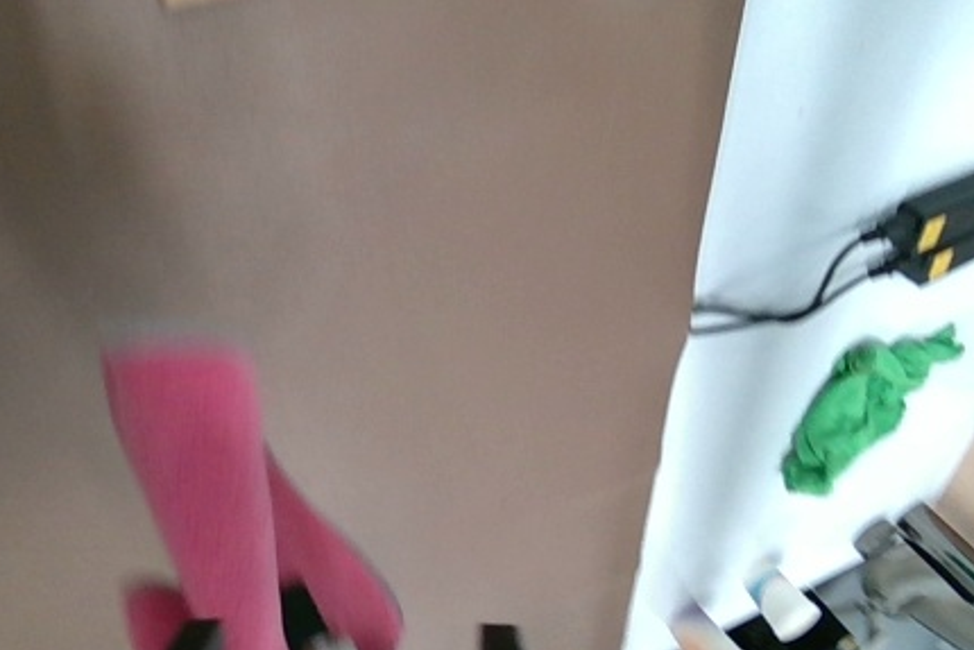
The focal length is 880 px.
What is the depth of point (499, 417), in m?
0.728
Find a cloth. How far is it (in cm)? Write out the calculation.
Pixel: (859, 406)
Edge pixels: (787, 488), (915, 338)
Span in the image = √((915 - 787)² + (488 - 338)²) = 197 px
Real span ≈ 22.6 cm
Depth = focal length · real span / span in the image = 880 · 22.6 / 197 = 101.0 cm
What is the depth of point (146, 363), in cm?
26.0
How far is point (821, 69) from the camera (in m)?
0.620
